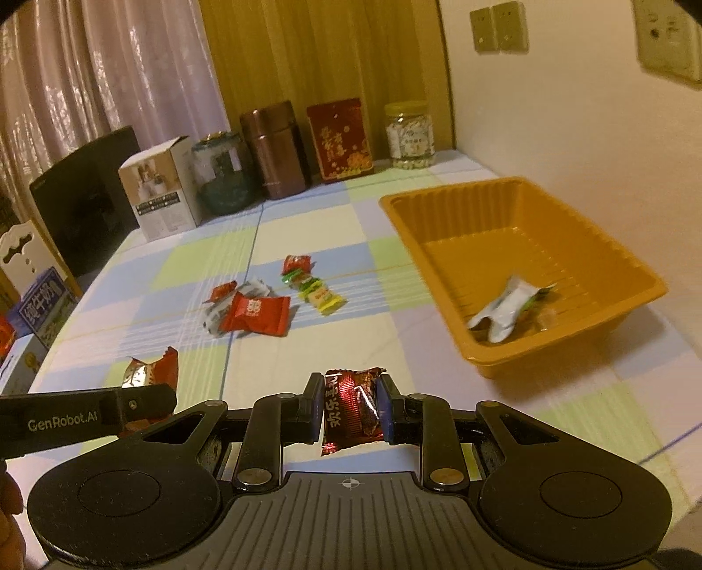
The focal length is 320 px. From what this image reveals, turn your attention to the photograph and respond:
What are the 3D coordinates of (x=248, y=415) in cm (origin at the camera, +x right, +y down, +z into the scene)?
(-2.9, 3.2, 8.7)

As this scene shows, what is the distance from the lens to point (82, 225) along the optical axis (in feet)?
2.406

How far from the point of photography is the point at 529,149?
43.0 cm

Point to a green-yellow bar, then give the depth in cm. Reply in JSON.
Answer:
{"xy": [318, 294], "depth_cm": 35.1}

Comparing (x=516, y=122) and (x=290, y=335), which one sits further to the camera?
(x=516, y=122)

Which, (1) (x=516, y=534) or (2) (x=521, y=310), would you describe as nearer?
(1) (x=516, y=534)

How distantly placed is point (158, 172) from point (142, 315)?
0.305 metres

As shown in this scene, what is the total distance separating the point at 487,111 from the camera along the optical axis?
509mm

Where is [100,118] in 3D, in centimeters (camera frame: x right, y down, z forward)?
(-121.6, -91.2, 106.6)

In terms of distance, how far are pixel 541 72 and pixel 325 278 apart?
0.430m

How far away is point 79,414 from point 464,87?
2.522 feet

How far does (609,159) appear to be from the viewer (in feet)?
0.876

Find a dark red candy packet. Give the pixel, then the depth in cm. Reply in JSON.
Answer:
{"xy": [351, 406], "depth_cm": 12.6}

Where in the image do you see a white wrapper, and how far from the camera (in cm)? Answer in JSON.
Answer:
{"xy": [505, 309], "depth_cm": 26.0}

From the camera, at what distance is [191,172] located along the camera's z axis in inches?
23.00

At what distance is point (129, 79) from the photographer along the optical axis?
1037 millimetres

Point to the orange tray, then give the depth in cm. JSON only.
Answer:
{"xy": [584, 246], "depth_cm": 28.1}

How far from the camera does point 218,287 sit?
1.293 ft

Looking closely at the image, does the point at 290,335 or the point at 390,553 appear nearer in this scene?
the point at 390,553

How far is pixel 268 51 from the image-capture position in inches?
20.39

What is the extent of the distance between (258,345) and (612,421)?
332 millimetres
